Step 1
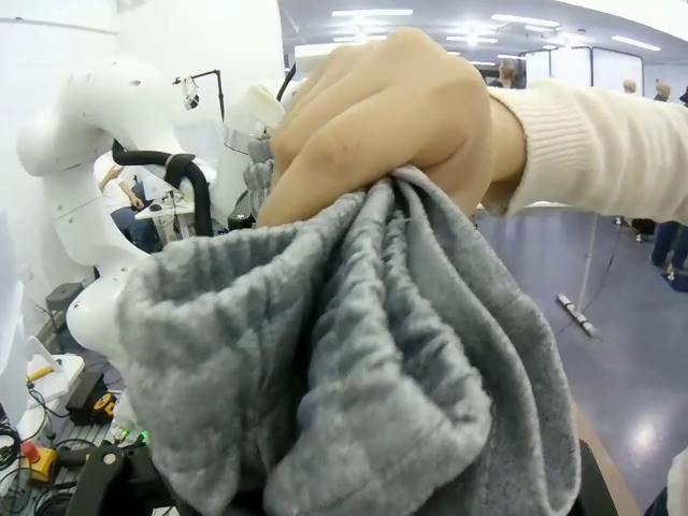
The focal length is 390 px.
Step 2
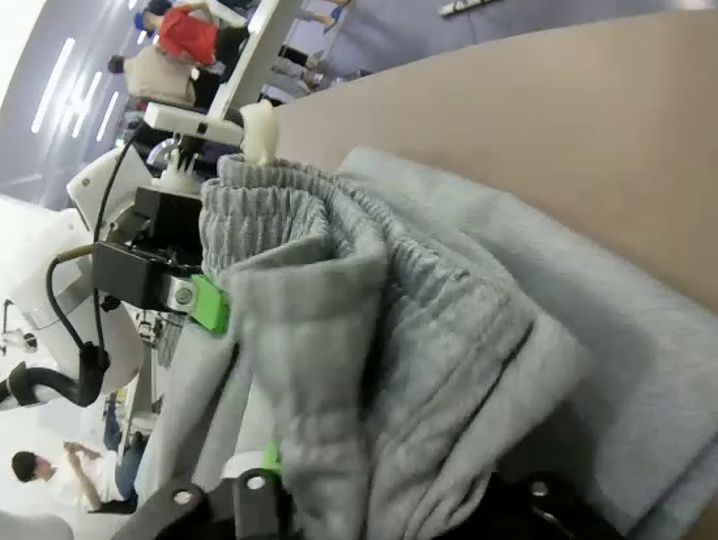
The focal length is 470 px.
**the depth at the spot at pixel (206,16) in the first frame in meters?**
3.21

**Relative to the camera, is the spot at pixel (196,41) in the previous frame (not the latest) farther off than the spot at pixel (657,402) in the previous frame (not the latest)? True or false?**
True

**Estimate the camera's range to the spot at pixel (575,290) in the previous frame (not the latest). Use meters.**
2.51

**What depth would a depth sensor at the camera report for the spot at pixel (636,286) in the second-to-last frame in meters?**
2.43

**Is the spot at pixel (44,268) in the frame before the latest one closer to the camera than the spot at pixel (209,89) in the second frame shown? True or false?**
True

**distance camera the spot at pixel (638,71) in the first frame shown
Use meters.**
3.85

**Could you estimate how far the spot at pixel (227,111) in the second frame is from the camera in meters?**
1.50

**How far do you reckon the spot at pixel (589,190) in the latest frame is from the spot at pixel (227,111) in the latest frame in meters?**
1.53

